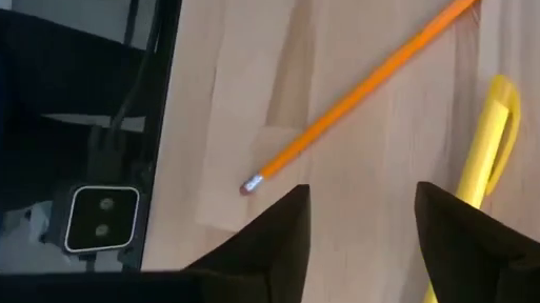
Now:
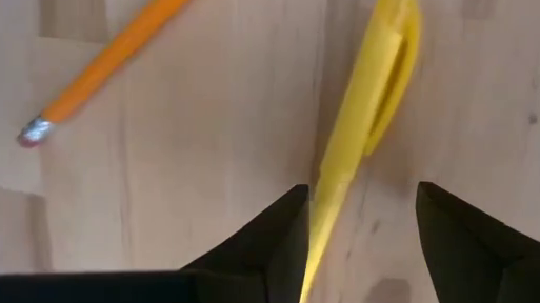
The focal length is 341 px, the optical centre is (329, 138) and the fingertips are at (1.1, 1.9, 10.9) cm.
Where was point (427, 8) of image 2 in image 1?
[524, 95]
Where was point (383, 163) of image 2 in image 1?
[508, 211]
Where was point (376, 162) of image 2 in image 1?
[499, 208]
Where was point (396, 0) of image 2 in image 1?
[502, 86]
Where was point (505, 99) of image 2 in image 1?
out of view
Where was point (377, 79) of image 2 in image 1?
[492, 137]
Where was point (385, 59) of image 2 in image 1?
[498, 124]
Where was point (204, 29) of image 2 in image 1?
[367, 120]
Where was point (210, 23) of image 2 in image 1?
[371, 116]
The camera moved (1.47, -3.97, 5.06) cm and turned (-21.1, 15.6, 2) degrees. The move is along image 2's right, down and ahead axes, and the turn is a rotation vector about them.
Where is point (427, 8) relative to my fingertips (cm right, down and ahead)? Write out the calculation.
Same point in image 1: (524, 95)
Lens distortion: small
Corrected for the turn = (524, 95) rotated by (21.1, -15.6, -2) degrees = (426, -38)
Disparity in y = -38 - 8 = -46 px
Pixels from centre = -38 - 138 = -176 px
Depth = (focal length × move down - pixels from centre × move ahead) / disparity = (341 × (-3.97) - (-176) × 5.06) / (-46) = (-1353.77 - (-890.56)) / (-46) = -463.21 / (-46) = 10.1 cm
Right of the camera = (x - centre x) × depth / focal length = (427 - 329) × 10.1 / 341 = 2.9 cm
Down from the camera = (y - centre y) × depth / focal length = (8 - 138) × 10.1 / 341 = -3.9 cm
From the fingertips = (right, down, depth) - fingertips = (2.9, -3.9, 10.1) - (1.1, 1.9, 10.9) = (1.8, -5.8, -0.8) cm
Between the fingers? no
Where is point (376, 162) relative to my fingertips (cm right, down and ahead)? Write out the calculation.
Same point in image 1: (499, 208)
Lens distortion: small
Corrected for the turn = (499, 208) rotated by (21.1, -15.6, -2) degrees = (393, 76)
Disparity in y = 76 - 162 = -86 px
Pixels from centre = 76 - 138 = -62 px
Depth = (focal length × move down - pixels from centre × move ahead) / disparity = (341 × (-3.97) - (-62) × 5.06) / (-86) = (-1353.77 - (-313.72)) / (-86) = -1040.05 / (-86) = 12.1 cm
Right of the camera = (x - centre x) × depth / focal length = (376 - 329) × 12.1 / 341 = 1.7 cm
Down from the camera = (y - centre y) × depth / focal length = (162 - 138) × 12.1 / 341 = 0.9 cm
From the fingertips = (right, down, depth) - fingertips = (1.7, 0.9, 12.1) - (1.1, 1.9, 10.9) = (0.6, -1.0, 1.2) cm
Between the fingers? maybe
